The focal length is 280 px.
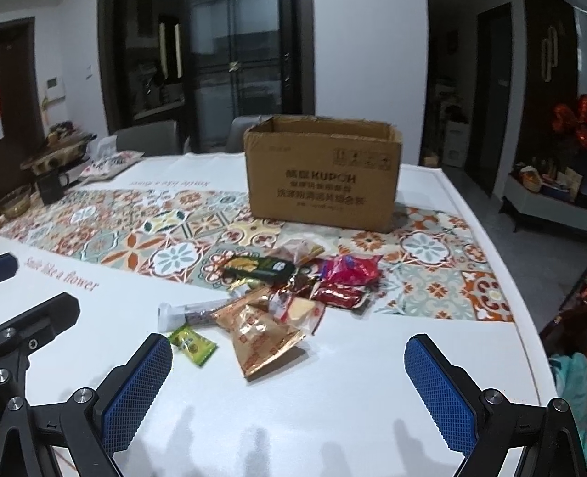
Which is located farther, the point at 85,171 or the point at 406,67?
the point at 406,67

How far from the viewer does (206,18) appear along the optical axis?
1305 mm

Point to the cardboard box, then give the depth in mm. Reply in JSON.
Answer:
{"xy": [321, 174], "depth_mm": 404}

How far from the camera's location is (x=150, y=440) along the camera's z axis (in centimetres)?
17.2

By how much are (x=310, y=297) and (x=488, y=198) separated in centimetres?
288.9

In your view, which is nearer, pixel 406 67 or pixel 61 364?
pixel 61 364

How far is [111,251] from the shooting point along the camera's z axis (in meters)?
0.409

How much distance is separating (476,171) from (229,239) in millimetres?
3343

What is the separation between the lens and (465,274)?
1.131 feet

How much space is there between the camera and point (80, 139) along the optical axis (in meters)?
0.742

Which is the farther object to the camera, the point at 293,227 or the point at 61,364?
the point at 293,227

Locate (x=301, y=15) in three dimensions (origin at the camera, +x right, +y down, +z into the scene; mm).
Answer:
(50, -1175, 1147)

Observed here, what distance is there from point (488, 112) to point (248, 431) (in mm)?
3478

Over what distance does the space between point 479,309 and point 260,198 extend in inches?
14.24

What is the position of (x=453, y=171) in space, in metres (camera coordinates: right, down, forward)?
(1.988, -0.857, 3.056)

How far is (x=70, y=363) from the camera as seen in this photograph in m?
0.224

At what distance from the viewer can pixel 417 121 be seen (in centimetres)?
133.8

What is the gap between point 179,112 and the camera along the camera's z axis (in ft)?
8.345
